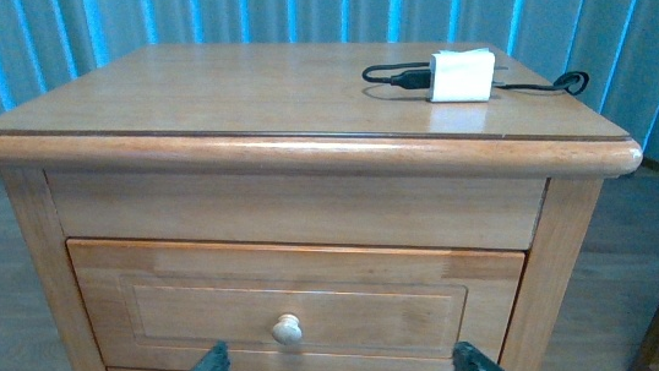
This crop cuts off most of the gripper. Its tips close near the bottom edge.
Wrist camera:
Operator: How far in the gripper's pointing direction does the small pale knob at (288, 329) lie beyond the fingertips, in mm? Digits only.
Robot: 248
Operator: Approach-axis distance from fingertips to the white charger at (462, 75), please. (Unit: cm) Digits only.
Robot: 33
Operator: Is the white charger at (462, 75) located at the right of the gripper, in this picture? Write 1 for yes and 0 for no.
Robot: 1
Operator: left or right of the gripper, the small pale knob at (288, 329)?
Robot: left
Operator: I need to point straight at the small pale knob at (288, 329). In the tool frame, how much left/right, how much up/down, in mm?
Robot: left by 13, down by 201
